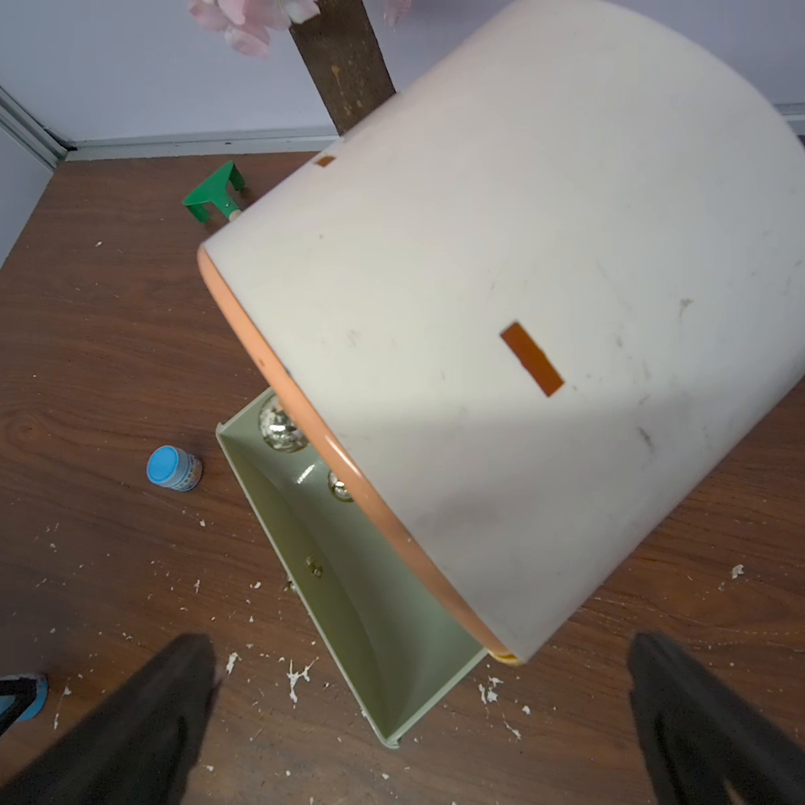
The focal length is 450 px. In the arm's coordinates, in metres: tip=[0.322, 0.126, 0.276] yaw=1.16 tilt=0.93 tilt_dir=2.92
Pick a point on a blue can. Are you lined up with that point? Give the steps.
Blue can: pixel (173, 465)
Spot straight below the gripper: (487, 644)
Offset right in the image ≈ -0.270 m
Offset up in the image ≈ 0.132 m
Image right, in the arm's axes = (cos(yaw), sin(yaw)) = (cos(1.16), sin(1.16)) = (0.399, 0.917)
Image up, in the arm's axes = (-sin(yaw), cos(yaw)) = (-0.917, 0.399)
Move = offset right × image right + offset up × image up = -0.270 × (0.399, 0.917) + 0.132 × (-0.917, 0.399) = (-0.229, -0.195) m
Goal = tip + move = (0.322, 0.126) + (-0.229, -0.195) = (0.093, -0.069) m
Length of the move = √((-0.229)² + (-0.195)²) = 0.301 m
Lined up (within 0.02 m)? 0.301 ≥ 0.02, so no
